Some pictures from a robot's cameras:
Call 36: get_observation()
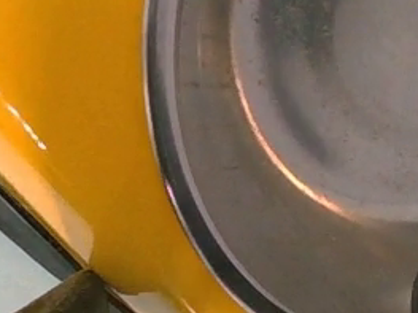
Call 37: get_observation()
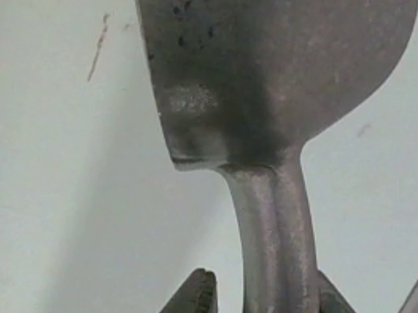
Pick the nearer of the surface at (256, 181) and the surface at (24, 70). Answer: surface at (256, 181)
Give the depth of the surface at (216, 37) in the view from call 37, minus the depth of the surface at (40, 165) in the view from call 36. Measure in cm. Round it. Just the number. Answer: -2
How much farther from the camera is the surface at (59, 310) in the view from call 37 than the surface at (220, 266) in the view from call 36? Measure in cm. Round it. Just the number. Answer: 18
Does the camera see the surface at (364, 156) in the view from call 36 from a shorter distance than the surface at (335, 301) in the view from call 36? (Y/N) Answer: N
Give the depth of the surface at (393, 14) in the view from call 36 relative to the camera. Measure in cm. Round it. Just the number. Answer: 16
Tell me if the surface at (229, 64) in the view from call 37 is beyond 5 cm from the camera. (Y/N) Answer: Y
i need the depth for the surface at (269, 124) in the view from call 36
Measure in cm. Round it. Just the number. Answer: 16
